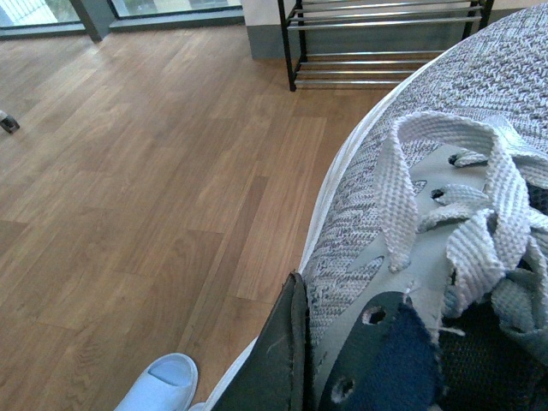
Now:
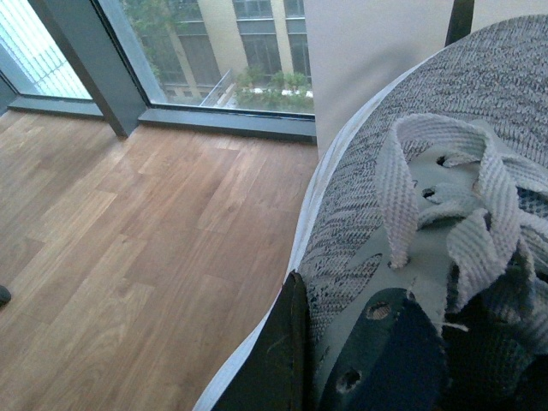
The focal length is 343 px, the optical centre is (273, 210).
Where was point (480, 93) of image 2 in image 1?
moved
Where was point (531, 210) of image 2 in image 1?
moved
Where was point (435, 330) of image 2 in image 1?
on the gripper
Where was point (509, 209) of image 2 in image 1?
moved
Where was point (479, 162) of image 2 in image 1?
moved
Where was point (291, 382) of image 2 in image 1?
on the gripper
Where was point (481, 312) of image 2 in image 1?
on the gripper
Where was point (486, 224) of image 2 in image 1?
on the gripper
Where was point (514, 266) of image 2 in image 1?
on the gripper
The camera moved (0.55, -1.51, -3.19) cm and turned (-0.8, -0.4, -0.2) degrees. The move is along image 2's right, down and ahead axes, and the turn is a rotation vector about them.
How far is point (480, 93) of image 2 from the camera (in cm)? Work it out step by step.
In image 1: it moved, so can't triangulate
Estimated depth ~ 11.6 cm
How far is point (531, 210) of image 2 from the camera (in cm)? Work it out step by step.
In image 1: it moved, so can't triangulate
Estimated depth ~ 7.4 cm
